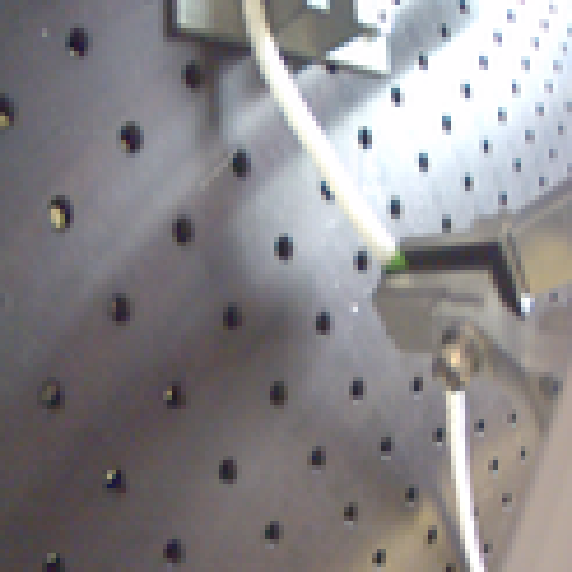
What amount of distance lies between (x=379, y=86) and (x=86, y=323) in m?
0.125

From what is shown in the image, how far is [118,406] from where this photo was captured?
12.4 cm

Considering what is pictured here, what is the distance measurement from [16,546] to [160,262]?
2.75 inches

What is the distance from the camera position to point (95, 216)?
0.120 m

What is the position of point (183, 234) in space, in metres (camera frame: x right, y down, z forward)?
(-0.032, -0.012, 0.150)

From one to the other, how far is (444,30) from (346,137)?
0.084 m

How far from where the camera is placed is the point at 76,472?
0.383 feet

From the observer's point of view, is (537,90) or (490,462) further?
(537,90)

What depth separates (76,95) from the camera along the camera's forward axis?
11.6cm

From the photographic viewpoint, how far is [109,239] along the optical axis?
4.82 inches

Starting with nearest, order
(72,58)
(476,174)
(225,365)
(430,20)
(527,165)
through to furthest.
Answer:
(72,58) < (225,365) < (430,20) < (476,174) < (527,165)

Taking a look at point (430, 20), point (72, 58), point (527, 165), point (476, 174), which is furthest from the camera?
point (527, 165)

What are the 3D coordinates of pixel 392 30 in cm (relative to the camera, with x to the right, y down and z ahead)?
(4.3, -7.8, 18.6)

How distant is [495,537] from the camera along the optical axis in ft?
0.778

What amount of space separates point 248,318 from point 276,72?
5.6 cm

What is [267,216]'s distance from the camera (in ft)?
0.497

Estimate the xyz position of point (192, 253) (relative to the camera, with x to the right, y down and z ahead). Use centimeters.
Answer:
(-2.6, -0.7, 13.7)

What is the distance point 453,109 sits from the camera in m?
0.209

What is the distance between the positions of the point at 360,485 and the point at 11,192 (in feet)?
0.455

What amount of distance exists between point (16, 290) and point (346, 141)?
115 mm

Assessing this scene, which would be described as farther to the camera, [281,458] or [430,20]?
[430,20]

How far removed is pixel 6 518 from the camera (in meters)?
0.106

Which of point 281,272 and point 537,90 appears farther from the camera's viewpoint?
point 537,90
